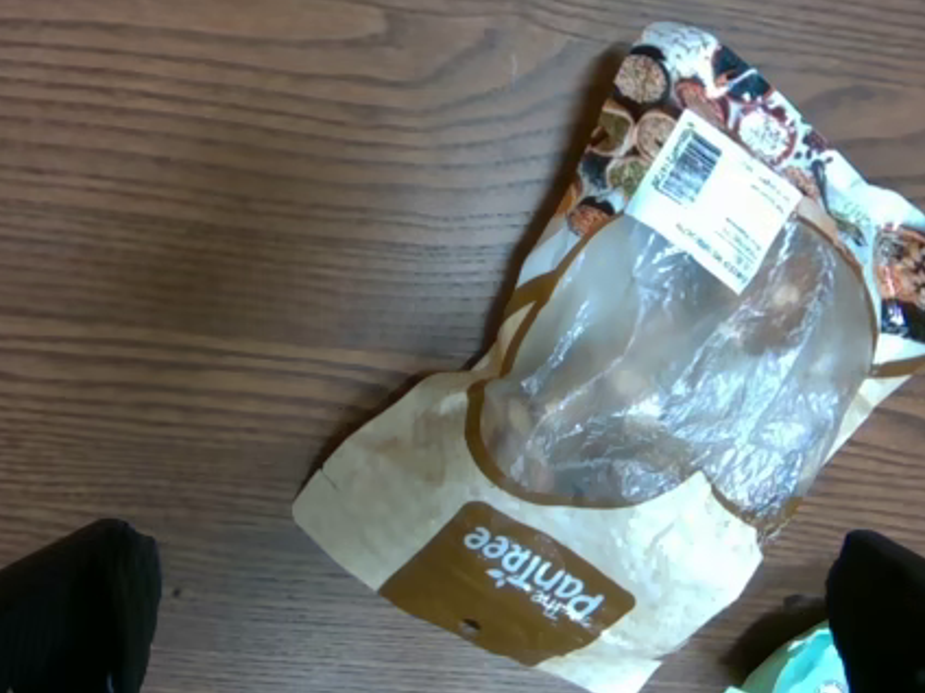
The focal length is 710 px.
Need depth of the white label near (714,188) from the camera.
About 21.7 centimeters

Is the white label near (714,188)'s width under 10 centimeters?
Yes

